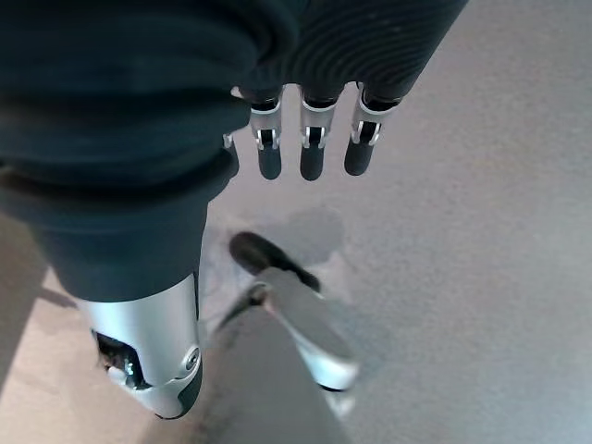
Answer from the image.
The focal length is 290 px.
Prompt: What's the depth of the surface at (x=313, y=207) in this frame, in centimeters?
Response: 57.0 cm

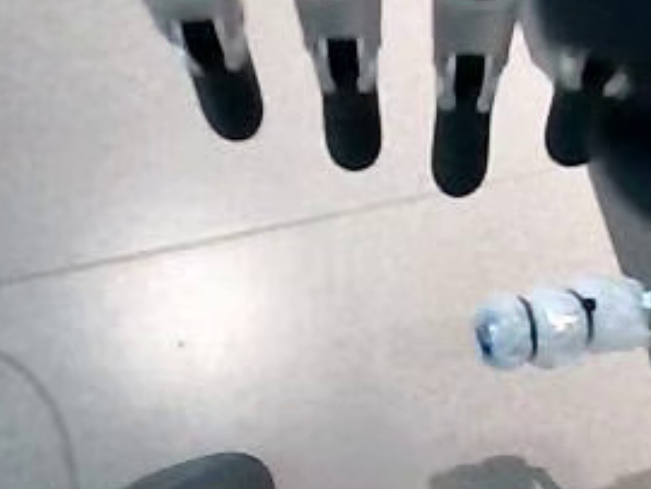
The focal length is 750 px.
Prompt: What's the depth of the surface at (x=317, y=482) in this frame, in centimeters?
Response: 57.5 cm

